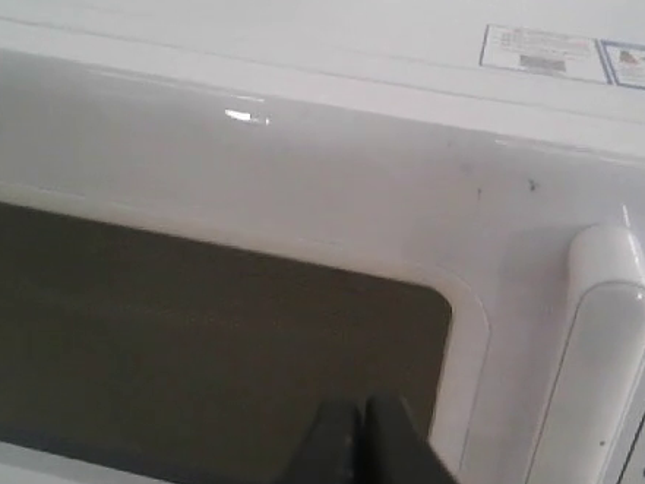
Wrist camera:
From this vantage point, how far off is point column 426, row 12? 33.6 centimetres
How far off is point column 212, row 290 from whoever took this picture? 25.0 centimetres
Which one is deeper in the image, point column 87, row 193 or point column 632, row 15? point column 632, row 15
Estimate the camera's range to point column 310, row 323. 24.6 centimetres
